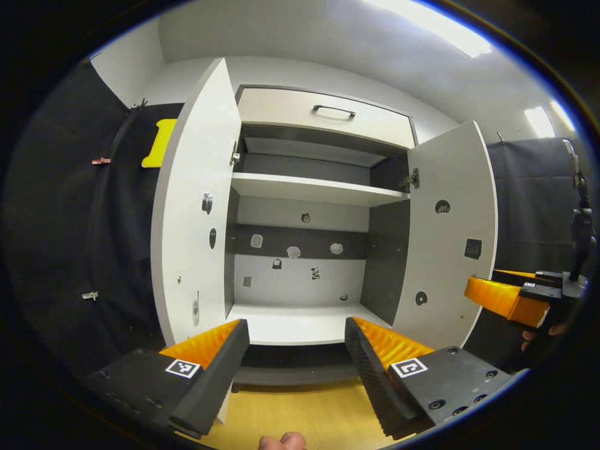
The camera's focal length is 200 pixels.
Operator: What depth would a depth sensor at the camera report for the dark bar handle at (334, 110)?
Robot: 0.169 m
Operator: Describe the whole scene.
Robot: A white cabinet with both doors swung open stands in front of a gripper with black and orange jaws. Its shelves look empty, and small stickers or patches are scattered on the doors and back panel. Dark cloth hangs on both sides, and there are bright lights on the ceiling.
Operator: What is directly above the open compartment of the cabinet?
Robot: A closed drawer
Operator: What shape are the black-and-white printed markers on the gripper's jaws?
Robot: Square
